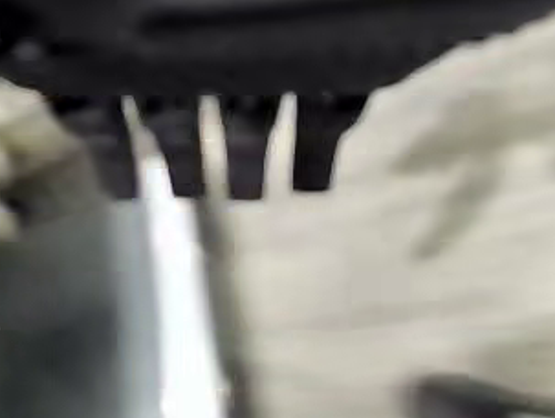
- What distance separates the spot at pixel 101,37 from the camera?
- I'd estimate 6.4 cm.
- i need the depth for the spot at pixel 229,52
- The depth is 6.6 cm.
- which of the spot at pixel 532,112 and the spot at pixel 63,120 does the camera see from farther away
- Looks like the spot at pixel 532,112.
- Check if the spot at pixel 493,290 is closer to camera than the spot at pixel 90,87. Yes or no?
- no
